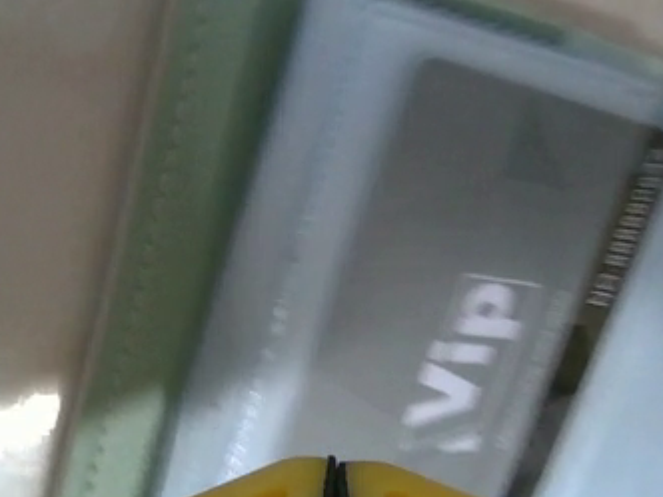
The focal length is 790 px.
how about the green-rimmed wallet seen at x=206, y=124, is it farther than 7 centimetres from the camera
yes
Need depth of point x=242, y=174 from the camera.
10 centimetres
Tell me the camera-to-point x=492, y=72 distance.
11 centimetres
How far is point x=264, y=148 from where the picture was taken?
10 centimetres
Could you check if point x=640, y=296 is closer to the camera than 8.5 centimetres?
no
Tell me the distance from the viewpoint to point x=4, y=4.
8 centimetres
